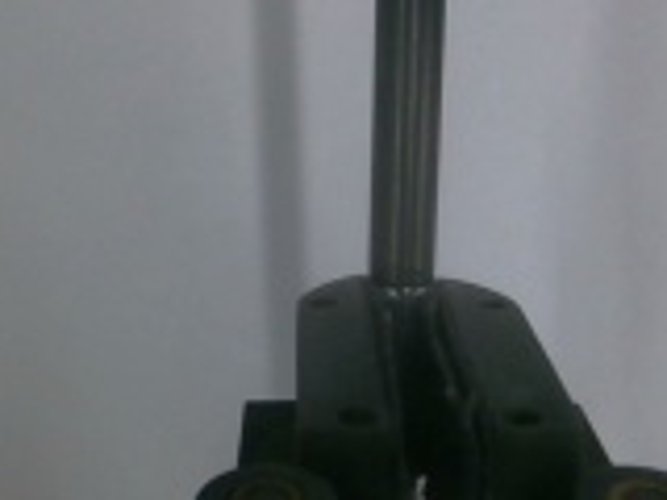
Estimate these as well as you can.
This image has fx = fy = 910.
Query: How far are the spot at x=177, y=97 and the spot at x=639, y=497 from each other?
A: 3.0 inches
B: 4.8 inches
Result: B
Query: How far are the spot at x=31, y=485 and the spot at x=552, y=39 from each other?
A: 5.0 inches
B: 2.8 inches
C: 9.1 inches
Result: A
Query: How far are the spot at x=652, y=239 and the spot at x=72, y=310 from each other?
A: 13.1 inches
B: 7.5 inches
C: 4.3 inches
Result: C
